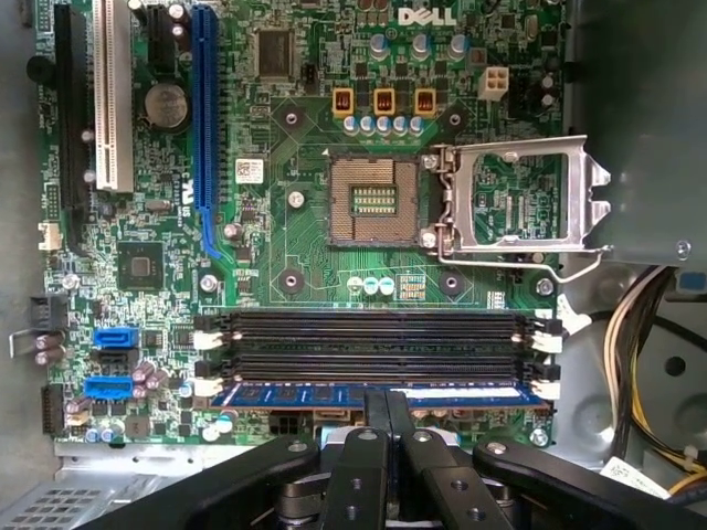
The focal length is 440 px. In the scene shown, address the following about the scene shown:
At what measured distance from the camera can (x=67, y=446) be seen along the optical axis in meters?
0.223

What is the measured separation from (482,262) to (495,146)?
0.166ft

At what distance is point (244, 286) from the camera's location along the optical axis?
0.207 metres

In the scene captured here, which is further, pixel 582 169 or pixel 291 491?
pixel 582 169

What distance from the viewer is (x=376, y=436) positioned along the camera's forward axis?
0.114m

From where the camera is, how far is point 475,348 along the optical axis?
0.674 feet

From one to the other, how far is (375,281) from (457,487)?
0.391 feet

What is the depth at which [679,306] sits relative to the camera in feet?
0.700

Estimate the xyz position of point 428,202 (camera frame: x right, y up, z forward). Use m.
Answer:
(0.034, 0.031, 0.203)

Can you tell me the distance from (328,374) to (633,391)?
5.76 inches

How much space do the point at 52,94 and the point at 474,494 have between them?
0.783 ft

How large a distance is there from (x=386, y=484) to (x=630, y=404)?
170mm

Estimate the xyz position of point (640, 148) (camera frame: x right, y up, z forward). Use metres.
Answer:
(0.105, 0.044, 0.158)

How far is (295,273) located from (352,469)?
122mm

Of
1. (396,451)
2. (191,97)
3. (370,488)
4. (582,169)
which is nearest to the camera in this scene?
(370,488)

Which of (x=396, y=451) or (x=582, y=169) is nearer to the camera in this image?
(x=396, y=451)

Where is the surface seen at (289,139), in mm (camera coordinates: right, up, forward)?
(-30, 60, 203)

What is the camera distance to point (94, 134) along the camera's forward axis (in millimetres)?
193

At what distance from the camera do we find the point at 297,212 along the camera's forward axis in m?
0.205

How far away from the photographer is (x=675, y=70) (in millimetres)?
141

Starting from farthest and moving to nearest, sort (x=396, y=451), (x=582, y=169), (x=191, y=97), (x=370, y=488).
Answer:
1. (x=191, y=97)
2. (x=582, y=169)
3. (x=396, y=451)
4. (x=370, y=488)

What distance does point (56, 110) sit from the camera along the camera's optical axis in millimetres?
203

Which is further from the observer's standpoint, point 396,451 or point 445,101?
point 445,101
